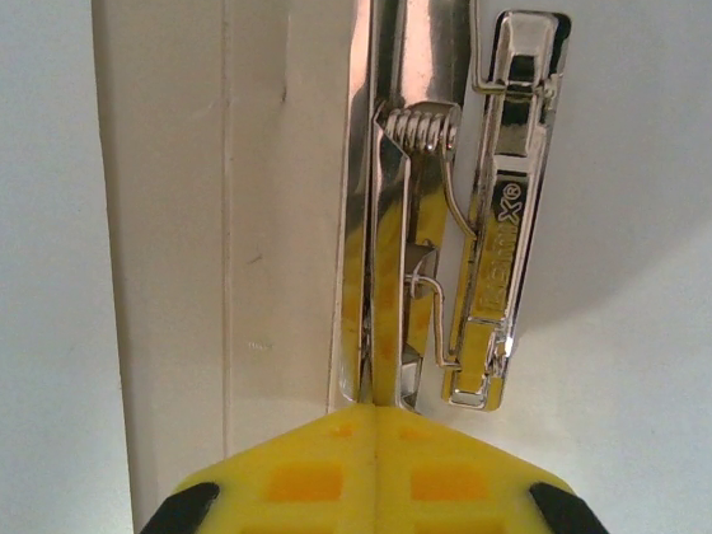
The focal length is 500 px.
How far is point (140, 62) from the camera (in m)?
0.080
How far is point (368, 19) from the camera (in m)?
0.078
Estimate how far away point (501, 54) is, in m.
0.077
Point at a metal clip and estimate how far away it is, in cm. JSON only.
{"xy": [422, 12], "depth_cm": 7.8}
